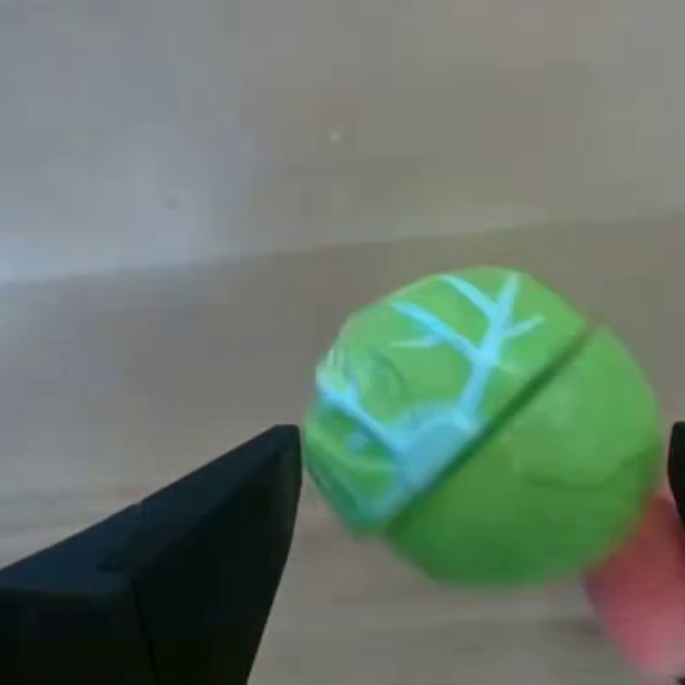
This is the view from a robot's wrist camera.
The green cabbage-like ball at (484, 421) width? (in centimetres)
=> Best guess: 5.5 cm.
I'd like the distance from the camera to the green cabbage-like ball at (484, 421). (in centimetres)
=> Looks like 8.8 cm.
